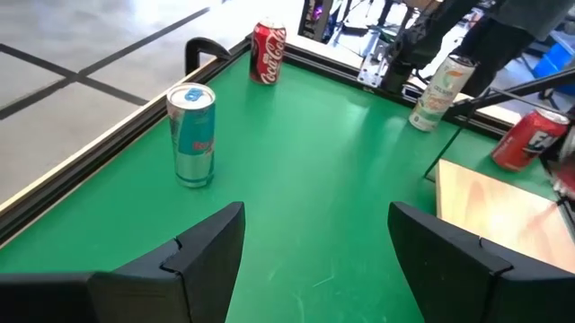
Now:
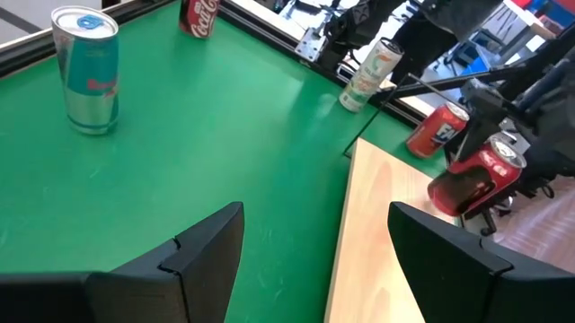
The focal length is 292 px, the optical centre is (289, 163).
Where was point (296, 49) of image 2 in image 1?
[358, 78]
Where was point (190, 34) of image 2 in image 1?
[260, 82]
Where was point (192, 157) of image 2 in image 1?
[280, 198]
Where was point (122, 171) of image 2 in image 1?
hidden
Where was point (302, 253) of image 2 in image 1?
[400, 287]
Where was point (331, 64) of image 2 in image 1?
[395, 86]
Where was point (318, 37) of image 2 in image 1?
[377, 61]
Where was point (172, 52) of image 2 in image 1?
[248, 101]
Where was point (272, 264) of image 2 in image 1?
[372, 300]
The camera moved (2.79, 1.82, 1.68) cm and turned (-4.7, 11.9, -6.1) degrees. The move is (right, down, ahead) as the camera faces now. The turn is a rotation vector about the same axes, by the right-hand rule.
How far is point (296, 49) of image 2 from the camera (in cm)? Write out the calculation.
Match in image 1: (358, 78)
Lens distortion: small
With the camera's turn undone = (358, 78) rotated by (4.7, -11.9, 6.1) degrees = (307, 59)
Parallax in x = 307 - 296 = 11 px
Pixels from centre = 307 - 289 = 18 px
Depth = (focal length × move right - pixels from centre × move ahead) / parallax = (292 × 2.79 - 18 × 1.68) / 11 = (814.68 - 30.24) / 11 = 784.44 / 11 = 71.3 cm
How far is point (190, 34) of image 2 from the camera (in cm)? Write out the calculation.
Match in image 1: (260, 82)
Lens distortion: small
With the camera's turn undone = (260, 82) rotated by (4.7, -11.9, 6.1) degrees = (206, 45)
Parallax in x = 206 - 190 = 16 px
Pixels from centre = 206 - 289 = -83 px
Depth = (focal length × move right - pixels from centre × move ahead) / parallax = (292 × 2.79 - (-83) × 1.68) / 16 = (814.68 - (-139.44)) / 16 = 954.12 / 16 = 59.6 cm
